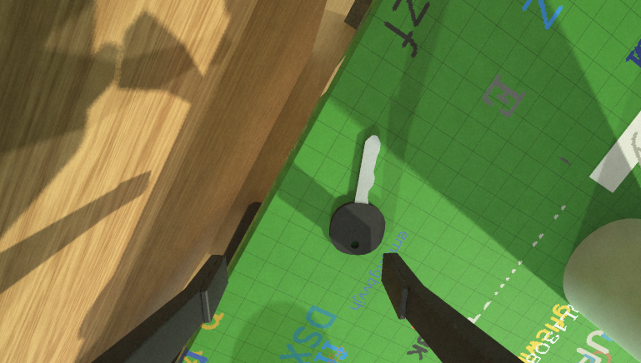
Which is further into the scene, the key seen at <358, 211> or the surface at <94, 354>? -> The surface at <94, 354> is more distant.
Work out how far the surface at <298, 185> is from the camera's viewpoint. Use m. -> Estimated at 0.126 metres.
At what distance from the camera does the surface at <87, 340> appear, in m? -> It's about 0.177 metres away.
Compare the surface at <510, 280> with the surface at <172, 223>: which one is closer to the camera? -> The surface at <510, 280>, by the look of it.
what depth is the surface at <573, 330> at
Use m. -> The surface at <573, 330> sits about 0.161 metres away.
So how far is the key seen at <358, 211> from the surface at <534, 173>, in m? -> I'd say 0.087 metres.
the depth at the surface at <534, 173>, in m? -> 0.137 metres from the camera.
